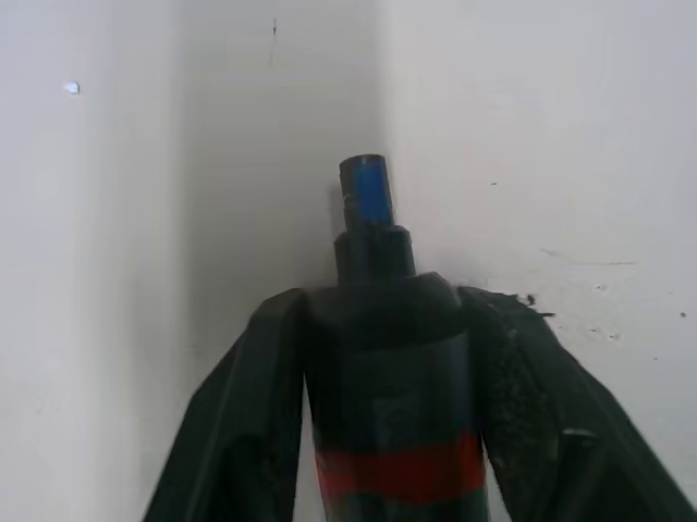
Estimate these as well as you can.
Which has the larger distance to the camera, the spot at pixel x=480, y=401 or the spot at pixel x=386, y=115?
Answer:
The spot at pixel x=386, y=115
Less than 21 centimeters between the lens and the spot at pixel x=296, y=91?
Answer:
Yes
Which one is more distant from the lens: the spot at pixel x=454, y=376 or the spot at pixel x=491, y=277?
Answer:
The spot at pixel x=491, y=277
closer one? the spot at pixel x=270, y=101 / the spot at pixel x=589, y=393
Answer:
The spot at pixel x=589, y=393
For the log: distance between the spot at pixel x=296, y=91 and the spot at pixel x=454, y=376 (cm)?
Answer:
7.6 centimeters
